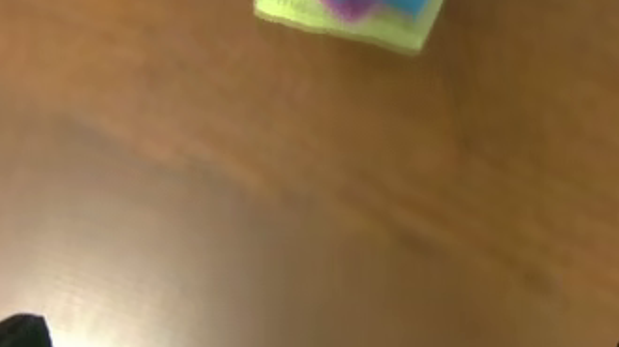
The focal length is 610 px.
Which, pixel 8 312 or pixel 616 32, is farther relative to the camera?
pixel 616 32

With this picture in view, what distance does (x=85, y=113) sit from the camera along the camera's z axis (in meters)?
0.352

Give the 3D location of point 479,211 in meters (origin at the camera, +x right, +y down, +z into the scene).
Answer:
(0.107, 0.023, 0.384)

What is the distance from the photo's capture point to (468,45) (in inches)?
14.96

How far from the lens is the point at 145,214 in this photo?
35.8 cm

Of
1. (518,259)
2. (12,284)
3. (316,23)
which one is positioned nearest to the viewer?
(316,23)

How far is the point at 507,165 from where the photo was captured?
385 mm

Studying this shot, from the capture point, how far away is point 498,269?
1.267 feet

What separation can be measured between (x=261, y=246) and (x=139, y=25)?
5.86 inches

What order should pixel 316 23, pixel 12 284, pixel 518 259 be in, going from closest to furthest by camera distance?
pixel 316 23 < pixel 12 284 < pixel 518 259

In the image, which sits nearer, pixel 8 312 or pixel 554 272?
pixel 8 312

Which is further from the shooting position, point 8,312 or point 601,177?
point 601,177

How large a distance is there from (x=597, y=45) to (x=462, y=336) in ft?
0.684

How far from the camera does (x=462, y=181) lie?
38.2 centimetres

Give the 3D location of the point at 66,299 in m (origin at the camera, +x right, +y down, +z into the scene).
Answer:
(-0.138, 0.071, 0.354)

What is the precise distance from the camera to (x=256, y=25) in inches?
14.29

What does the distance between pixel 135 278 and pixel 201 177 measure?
69 millimetres

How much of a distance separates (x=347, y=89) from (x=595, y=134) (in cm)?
16.8

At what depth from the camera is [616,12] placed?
1.288 feet

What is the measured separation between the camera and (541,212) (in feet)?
1.276

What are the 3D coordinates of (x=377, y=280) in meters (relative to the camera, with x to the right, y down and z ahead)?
(0.042, 0.065, 0.377)

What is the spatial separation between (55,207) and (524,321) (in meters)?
0.293

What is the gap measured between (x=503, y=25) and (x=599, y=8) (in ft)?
0.228
